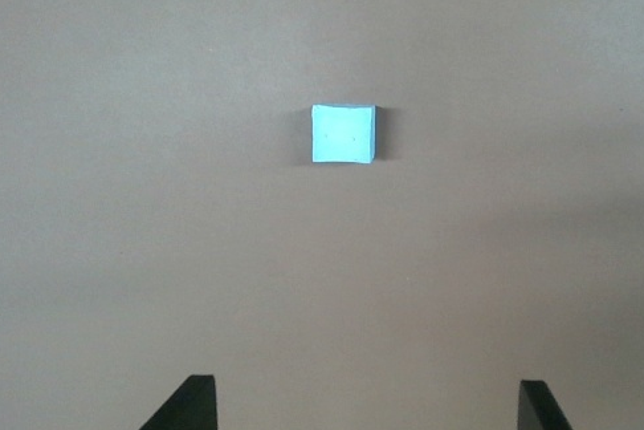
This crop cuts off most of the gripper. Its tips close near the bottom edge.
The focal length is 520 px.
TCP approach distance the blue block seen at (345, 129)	0.38 metres
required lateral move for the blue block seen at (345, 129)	left
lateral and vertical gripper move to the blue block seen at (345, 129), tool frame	left 0.05 metres and up 0.12 metres
